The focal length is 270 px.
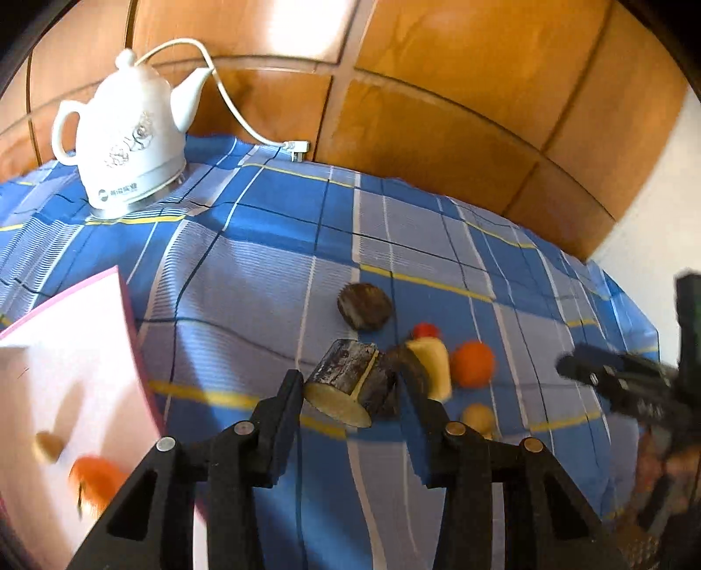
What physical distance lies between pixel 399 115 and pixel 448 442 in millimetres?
430

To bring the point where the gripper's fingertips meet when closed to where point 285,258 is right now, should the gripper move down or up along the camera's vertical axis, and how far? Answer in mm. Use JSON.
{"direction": "up", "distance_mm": 77}

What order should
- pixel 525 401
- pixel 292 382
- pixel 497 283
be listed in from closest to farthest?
pixel 292 382 → pixel 525 401 → pixel 497 283

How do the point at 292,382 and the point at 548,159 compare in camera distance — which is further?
the point at 548,159

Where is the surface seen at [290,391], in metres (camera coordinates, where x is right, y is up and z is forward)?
(-0.022, -0.032, 0.097)

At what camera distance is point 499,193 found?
0.433 m

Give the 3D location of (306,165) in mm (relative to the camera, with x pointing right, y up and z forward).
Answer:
(-61, 208, 359)

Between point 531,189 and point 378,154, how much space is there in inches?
12.67

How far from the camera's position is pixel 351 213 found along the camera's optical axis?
1.015 feet

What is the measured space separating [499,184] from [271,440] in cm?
53.8

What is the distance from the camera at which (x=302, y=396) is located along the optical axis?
0.109 meters

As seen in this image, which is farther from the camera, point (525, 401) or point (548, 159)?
point (548, 159)

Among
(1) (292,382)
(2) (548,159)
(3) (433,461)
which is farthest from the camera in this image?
(2) (548,159)

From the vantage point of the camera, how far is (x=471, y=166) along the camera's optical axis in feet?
1.299

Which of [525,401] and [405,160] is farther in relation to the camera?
[405,160]

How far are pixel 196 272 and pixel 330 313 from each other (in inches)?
4.47

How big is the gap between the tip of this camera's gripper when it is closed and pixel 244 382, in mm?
61

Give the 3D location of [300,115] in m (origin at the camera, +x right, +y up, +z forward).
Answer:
(-0.073, 0.292, 0.335)

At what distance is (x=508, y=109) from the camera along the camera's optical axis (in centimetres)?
29.7

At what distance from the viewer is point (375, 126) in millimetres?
352

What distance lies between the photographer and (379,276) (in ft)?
0.850

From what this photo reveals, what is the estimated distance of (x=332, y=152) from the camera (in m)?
0.391

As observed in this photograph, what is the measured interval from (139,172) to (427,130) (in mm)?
409

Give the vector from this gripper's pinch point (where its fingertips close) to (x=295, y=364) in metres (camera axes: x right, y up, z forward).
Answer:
(-0.037, -0.006, 0.051)

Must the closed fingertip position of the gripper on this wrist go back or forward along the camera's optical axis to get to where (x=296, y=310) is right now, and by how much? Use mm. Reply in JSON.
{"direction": "forward", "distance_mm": 80}

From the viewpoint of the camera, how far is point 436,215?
1.207 feet

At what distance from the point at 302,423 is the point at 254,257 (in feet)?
0.490
